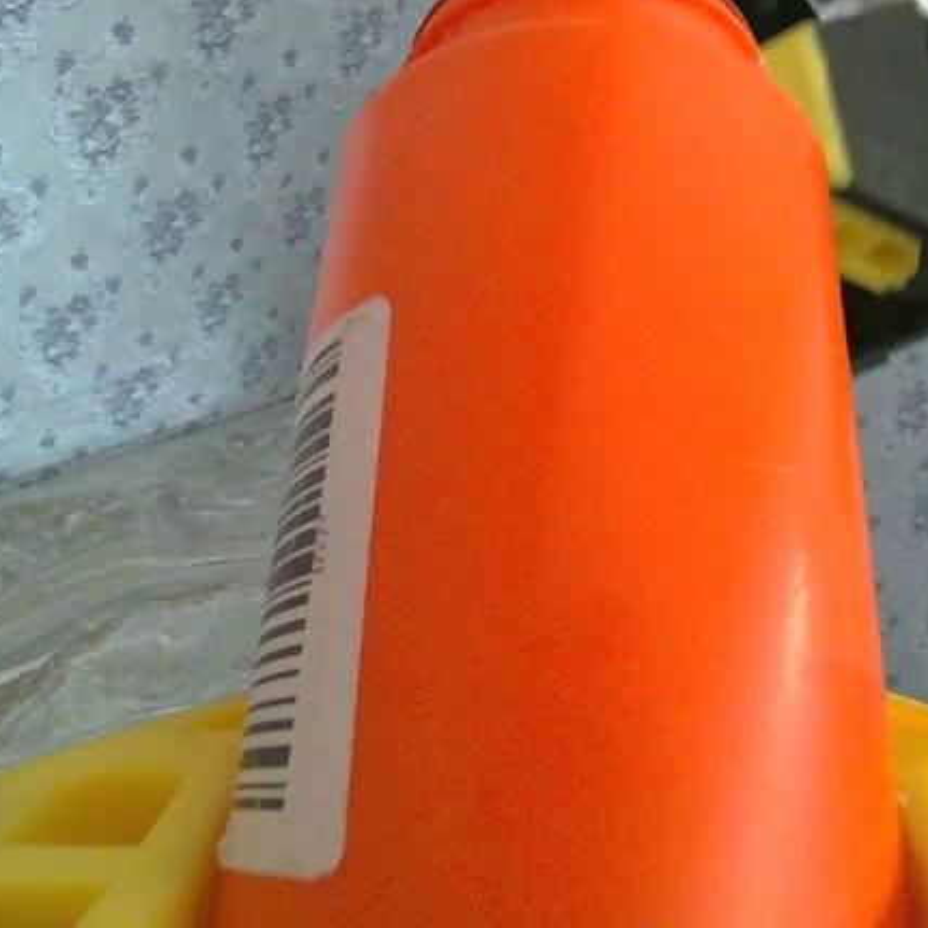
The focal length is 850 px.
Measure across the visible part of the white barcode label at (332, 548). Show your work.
Real span ≈ 4.1 cm
Edges: (277, 875), (375, 299)
Span in the image = √((375 − 277)² + (875 − 299)²) = 584 px
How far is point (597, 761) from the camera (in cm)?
5.0
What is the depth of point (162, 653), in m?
0.460
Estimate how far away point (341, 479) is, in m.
0.062
